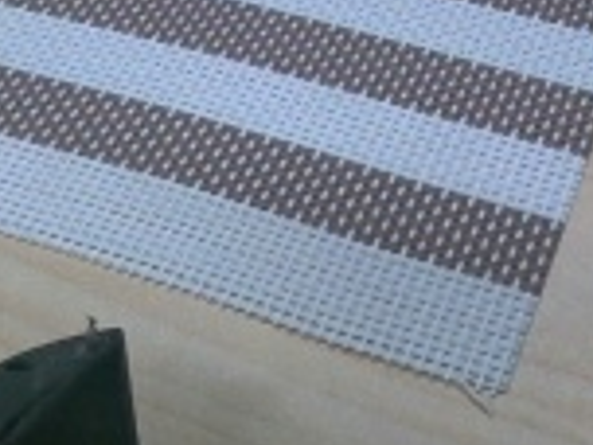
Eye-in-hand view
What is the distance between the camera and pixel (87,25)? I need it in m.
0.143 metres

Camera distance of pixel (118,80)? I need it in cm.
13.6 centimetres

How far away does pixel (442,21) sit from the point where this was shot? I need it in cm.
13.2 centimetres

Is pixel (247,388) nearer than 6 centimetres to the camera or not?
nope

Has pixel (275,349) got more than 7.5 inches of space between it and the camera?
nope

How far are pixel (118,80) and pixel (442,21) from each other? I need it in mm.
49 millimetres

